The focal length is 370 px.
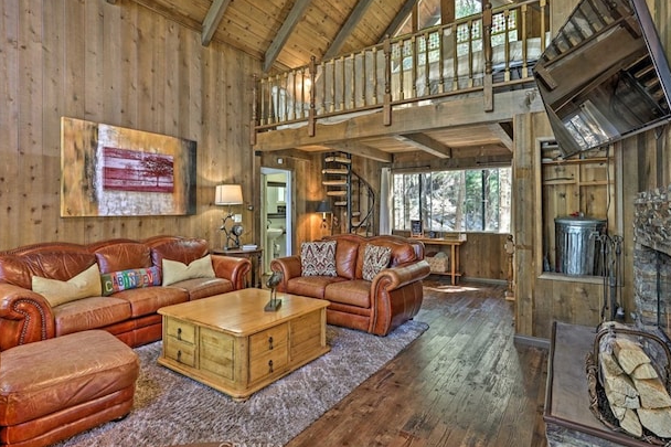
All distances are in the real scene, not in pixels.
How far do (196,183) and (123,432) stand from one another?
3.50 metres

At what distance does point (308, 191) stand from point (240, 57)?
8.38ft

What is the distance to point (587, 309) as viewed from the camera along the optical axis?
3224mm

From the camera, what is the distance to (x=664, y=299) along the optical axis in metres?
2.38

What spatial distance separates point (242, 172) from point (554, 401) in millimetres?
4959

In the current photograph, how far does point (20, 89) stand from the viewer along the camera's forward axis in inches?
138

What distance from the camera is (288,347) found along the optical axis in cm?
283

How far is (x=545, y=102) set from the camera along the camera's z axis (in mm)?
2802

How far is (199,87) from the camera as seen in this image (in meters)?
5.05

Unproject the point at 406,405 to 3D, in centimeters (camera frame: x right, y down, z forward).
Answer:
(46, 118, 237)

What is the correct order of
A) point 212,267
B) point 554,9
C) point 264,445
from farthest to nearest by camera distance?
point 212,267 → point 554,9 → point 264,445

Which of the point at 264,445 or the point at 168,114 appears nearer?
the point at 264,445

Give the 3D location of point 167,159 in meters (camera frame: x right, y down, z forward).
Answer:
(-2.12, -0.81, 4.66)

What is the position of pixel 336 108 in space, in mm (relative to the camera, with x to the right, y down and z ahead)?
(8, -1514, 4839)

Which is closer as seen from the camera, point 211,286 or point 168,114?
point 211,286

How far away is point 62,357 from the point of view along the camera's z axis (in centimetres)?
209

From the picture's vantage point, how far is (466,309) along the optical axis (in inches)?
185

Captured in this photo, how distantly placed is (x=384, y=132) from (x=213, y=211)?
8.74 feet

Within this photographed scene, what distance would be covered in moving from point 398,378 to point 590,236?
6.96 feet

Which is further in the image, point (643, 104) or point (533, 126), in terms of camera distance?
point (533, 126)

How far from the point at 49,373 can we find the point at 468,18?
14.7ft

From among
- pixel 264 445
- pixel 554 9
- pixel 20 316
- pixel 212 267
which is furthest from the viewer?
pixel 212 267

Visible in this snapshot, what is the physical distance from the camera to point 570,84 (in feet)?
7.76
